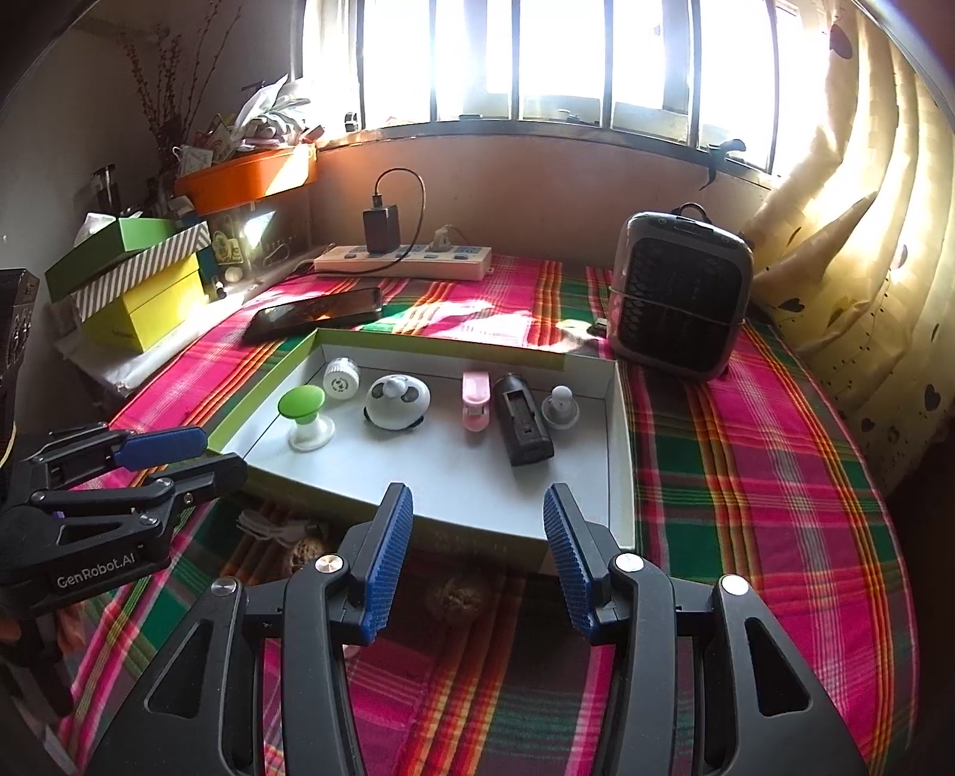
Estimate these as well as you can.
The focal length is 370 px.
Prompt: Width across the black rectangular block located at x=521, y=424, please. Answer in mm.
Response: Approximately 26 mm.

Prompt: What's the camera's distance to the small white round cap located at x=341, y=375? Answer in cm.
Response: Its depth is about 25.4 cm.

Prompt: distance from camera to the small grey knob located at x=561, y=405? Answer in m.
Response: Around 0.229 m.

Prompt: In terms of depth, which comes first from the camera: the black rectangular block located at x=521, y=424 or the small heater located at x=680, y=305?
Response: The black rectangular block, by the look of it.

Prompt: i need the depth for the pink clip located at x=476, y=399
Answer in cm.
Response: Close to 22.9 cm.

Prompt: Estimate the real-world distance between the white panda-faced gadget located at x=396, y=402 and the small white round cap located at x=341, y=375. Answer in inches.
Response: Just about 2.0 in.

